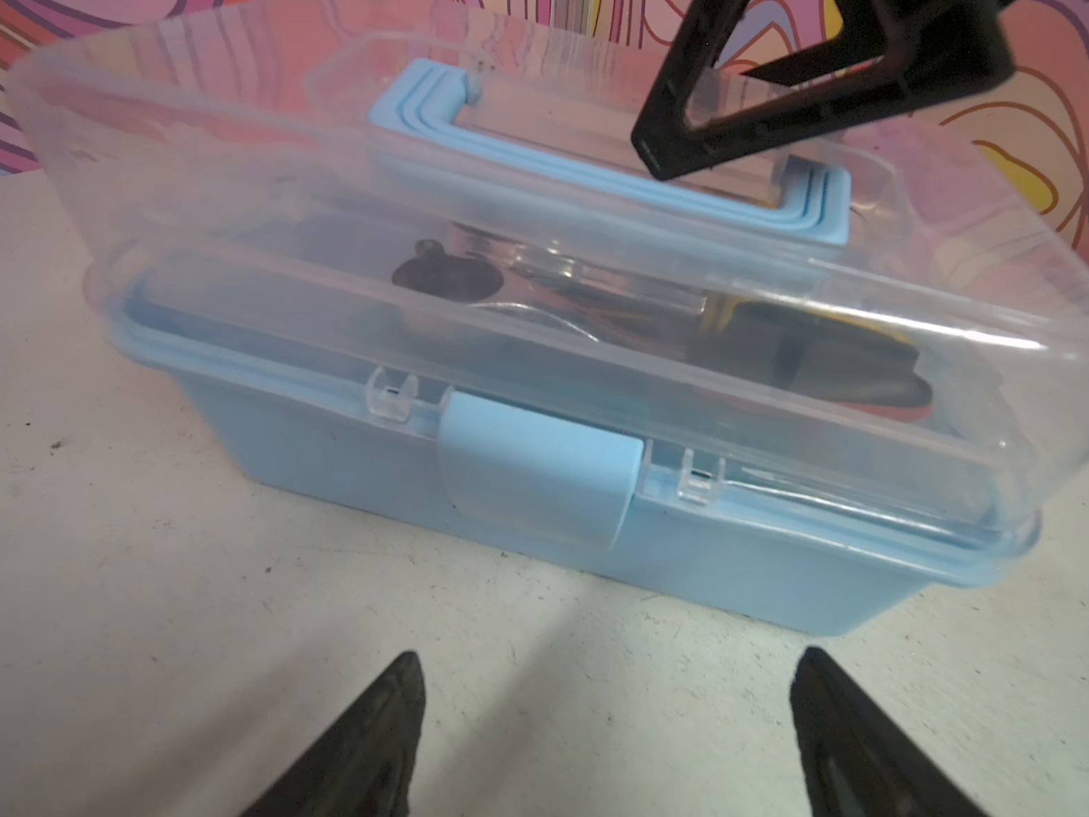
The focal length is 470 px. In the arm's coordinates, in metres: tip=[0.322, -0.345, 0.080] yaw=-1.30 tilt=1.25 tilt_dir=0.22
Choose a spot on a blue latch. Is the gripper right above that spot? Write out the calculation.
Blue latch: at (536, 476)
Going straight down, the gripper lands at: (567, 760)
Gap right in the image ≈ -0.017 m
Gap up in the image ≈ 0.039 m
Image right, in the arm's axes = (cos(yaw), sin(yaw)) = (cos(-1.30), sin(-1.30)) = (0.267, -0.964)
Image up, in the arm's axes = (-sin(yaw), cos(yaw)) = (0.964, 0.267)
Move = gap right × image right + gap up × image up = -0.017 × (0.267, -0.964) + 0.039 × (0.964, 0.267) = (0.033, 0.027) m
Target = tip + move = (0.322, -0.345) + (0.033, 0.027) = (0.355, -0.318) m
Distance to move = √(0.033² + 0.027²) = 0.043 m
Lined up (within 0.02 m)? 0.043 ≥ 0.02, so no
